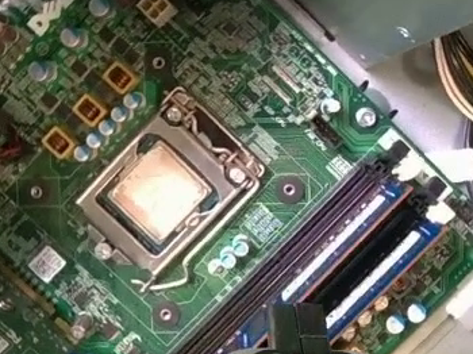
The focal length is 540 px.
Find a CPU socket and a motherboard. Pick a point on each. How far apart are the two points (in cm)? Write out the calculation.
CPU socket: at (187, 174), depth ≈ 21.8 cm
Motherboard: at (133, 162), depth ≈ 21.8 cm
Gap across the image ≈ 2.3 cm
Depth gap = 21.8 - 21.8 = 0.0 cm
Distance = √(gap across the image² + depth gap²) = √(2.3² + 0.0²) = 2.3 cm
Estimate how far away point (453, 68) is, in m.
0.21
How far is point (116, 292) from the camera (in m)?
0.23
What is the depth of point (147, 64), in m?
0.22
